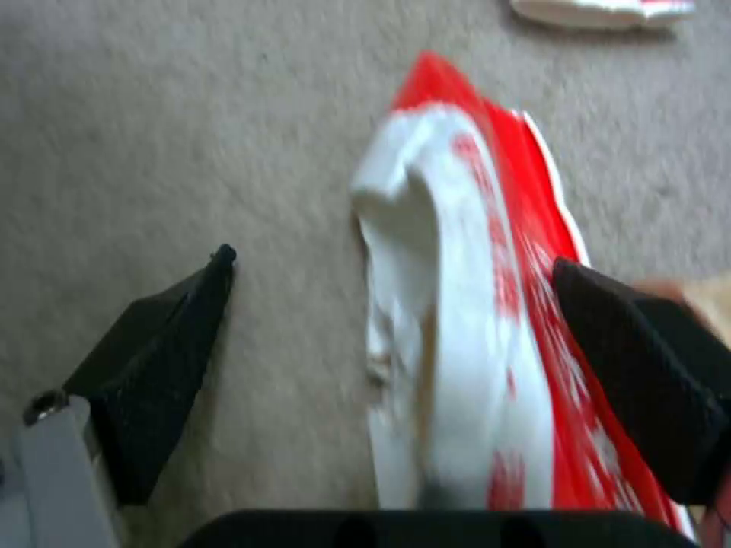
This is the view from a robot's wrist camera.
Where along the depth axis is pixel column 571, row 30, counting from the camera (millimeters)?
Depth: 216 millimeters.
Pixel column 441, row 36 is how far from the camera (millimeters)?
Close to 194 millimeters.
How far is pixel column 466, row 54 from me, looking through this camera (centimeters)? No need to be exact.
About 19 centimeters.
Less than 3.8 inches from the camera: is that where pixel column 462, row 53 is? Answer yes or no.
No.
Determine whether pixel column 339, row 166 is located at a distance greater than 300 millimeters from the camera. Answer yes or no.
No.
